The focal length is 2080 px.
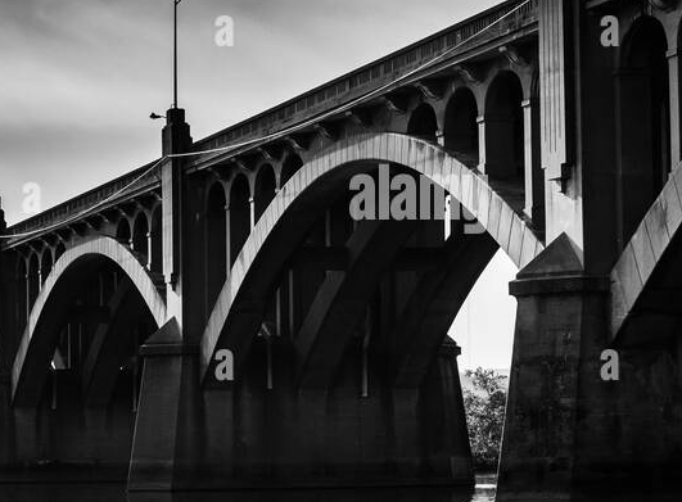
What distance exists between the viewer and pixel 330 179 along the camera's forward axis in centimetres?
5456

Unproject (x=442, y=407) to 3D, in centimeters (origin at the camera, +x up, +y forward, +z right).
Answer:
(-507, 6709, 328)

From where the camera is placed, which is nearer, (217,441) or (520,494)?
(520,494)

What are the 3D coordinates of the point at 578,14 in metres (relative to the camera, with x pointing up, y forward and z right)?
(4.59, 40.19, 4.61)

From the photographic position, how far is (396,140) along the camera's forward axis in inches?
1935

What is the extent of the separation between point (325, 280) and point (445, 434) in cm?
685

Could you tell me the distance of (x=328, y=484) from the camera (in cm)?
6378

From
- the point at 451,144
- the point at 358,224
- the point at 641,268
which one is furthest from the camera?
the point at 358,224

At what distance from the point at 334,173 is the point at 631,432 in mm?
17386

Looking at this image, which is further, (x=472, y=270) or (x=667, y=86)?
(x=472, y=270)

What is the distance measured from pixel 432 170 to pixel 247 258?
14089 millimetres

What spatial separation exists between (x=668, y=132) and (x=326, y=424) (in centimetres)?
2610

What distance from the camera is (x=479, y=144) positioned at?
45.8 m

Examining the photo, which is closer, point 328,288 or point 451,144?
point 451,144

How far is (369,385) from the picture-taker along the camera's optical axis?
65.5 metres

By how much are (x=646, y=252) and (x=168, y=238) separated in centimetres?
3087

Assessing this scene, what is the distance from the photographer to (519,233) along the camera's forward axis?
42145mm

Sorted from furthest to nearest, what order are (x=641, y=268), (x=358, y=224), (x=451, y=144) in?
(x=358, y=224)
(x=451, y=144)
(x=641, y=268)

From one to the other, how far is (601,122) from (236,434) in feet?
87.3

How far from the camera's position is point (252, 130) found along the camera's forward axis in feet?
201

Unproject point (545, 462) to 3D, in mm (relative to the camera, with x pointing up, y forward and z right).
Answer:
(-3904, 38121, 3761)

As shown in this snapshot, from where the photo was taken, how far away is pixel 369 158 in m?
51.1

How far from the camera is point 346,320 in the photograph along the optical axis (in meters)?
63.0
